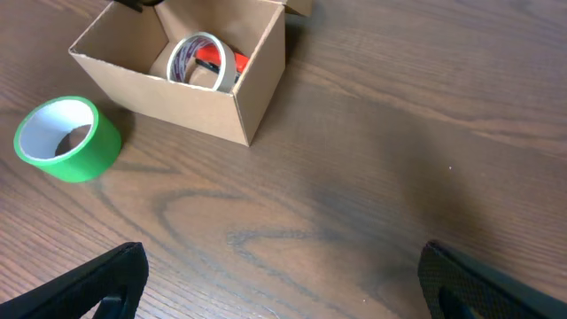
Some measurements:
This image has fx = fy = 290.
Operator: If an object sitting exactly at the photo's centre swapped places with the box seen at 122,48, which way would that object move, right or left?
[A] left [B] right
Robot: A
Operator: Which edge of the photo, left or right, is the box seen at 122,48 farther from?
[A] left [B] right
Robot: B
